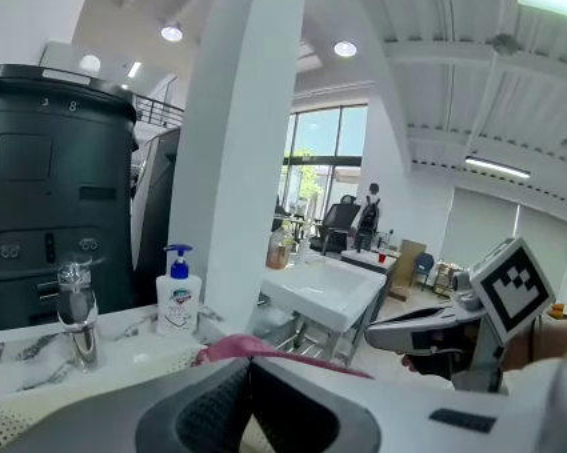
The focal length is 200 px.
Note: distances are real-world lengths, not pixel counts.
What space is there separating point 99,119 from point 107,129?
0.040 meters

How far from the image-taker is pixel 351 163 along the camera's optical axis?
5.270 metres

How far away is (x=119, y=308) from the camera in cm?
52.6

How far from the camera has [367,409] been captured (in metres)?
0.050

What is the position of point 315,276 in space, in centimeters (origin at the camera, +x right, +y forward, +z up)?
(13.5, 81.9, -20.3)

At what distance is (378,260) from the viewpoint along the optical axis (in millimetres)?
1608

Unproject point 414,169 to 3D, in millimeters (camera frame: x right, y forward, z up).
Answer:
(2950, 4299, 1316)

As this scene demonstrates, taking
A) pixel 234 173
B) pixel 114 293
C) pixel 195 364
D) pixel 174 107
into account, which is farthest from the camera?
pixel 174 107

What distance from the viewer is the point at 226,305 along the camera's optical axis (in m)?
0.485

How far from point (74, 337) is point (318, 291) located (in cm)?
61.7

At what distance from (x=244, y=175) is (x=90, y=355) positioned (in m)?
0.450

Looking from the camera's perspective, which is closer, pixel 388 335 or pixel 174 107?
pixel 388 335

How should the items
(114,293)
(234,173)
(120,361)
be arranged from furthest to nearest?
(114,293)
(234,173)
(120,361)

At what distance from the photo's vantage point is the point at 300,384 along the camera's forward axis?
0.067 metres

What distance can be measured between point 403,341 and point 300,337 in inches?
41.33

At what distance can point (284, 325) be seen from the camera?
3.878 ft

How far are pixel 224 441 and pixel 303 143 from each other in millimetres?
6522

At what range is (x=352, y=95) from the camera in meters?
4.860

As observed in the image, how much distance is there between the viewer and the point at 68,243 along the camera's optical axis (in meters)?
0.372

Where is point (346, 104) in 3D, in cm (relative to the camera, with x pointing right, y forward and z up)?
(176.6, 520.5, 331.5)

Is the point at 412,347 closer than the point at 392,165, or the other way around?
the point at 412,347

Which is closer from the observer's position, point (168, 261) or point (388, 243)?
point (168, 261)

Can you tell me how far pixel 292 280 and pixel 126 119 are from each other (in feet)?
2.566
